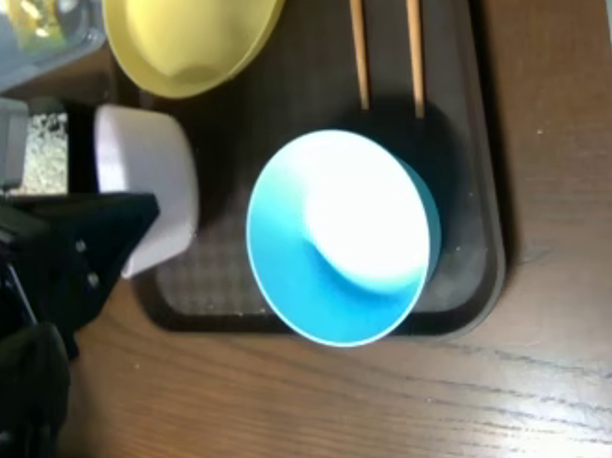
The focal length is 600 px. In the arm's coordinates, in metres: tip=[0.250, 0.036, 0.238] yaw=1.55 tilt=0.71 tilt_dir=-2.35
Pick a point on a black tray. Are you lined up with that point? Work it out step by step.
Black tray: at (292, 97)
Spot straight below the gripper: (599, 239)
Offset right in the image ≈ -0.192 m
Offset up in the image ≈ 0.084 m
Image right, in the arm's axes = (cos(yaw), sin(yaw)) = (cos(1.55), sin(1.55)) = (0.021, 1.000)
Image up, in the arm's axes = (-sin(yaw), cos(yaw)) = (-1.000, 0.021)
Move = offset right × image right + offset up × image up = -0.192 × (0.021, 1.000) + 0.084 × (-1.000, 0.021) = (-0.088, -0.190) m
Target = tip + move = (0.250, 0.036) + (-0.088, -0.190) = (0.162, -0.154) m
Length of the move = √((-0.088)² + (-0.190)²) = 0.209 m
Lined up (within 0.02 m)? 0.209 ≥ 0.02, so no
